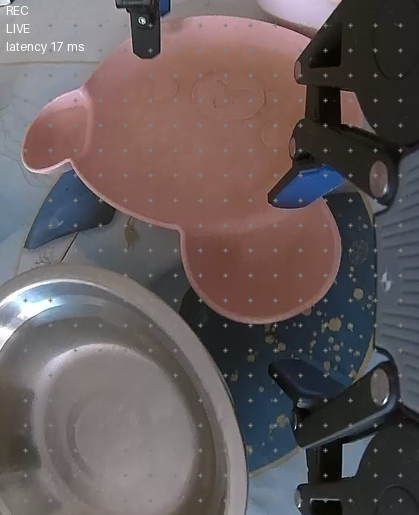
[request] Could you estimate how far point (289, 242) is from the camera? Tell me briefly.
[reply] 170 millimetres.
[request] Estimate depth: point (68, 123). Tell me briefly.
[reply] About 239 millimetres from the camera.
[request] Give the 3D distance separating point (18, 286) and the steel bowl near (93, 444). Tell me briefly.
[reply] 109 millimetres
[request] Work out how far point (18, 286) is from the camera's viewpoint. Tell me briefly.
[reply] 172 millimetres from the camera.
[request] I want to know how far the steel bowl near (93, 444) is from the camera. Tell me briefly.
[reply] Somewhere near 191 millimetres.
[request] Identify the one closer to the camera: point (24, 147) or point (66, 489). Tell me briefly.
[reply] Point (66, 489), it seems.
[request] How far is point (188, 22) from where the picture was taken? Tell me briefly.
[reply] Somewhere near 223 millimetres.
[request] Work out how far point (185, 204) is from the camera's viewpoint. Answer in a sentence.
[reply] I'd say 191 millimetres.
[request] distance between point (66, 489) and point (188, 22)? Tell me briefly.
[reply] Roughly 342 millimetres in a straight line.
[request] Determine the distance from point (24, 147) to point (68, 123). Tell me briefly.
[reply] Just about 39 millimetres.
